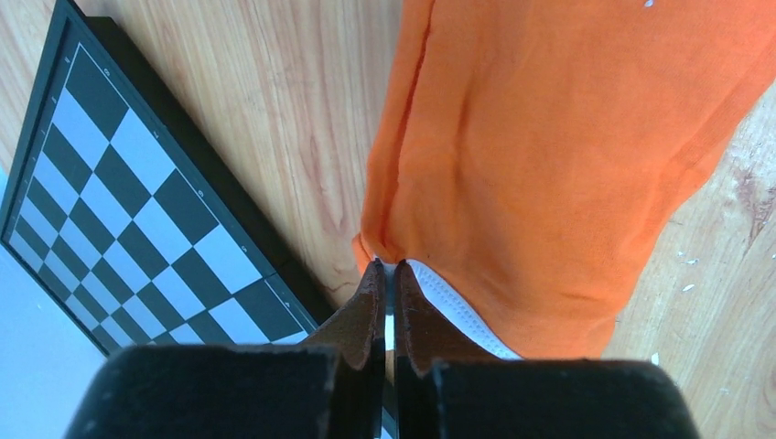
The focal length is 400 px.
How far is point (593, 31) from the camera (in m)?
0.106
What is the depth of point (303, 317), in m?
0.212
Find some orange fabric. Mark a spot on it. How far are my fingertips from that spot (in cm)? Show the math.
Where the fingertips would meet: at (391, 269), depth ≈ 14.9 cm
Orange fabric: at (566, 104), depth ≈ 11.6 cm
Forward = object depth - fingertip depth = 11.6 - 14.9 = -3.3 cm
Right of the fingertips ≈ 5.2 cm
Down from the fingertips ≈ -5.2 cm
Total distance = √(forward² + right² + down²) = √((-3.3)² + 5.2² + (-5.2)²) = 8.1 cm
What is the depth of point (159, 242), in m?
0.240
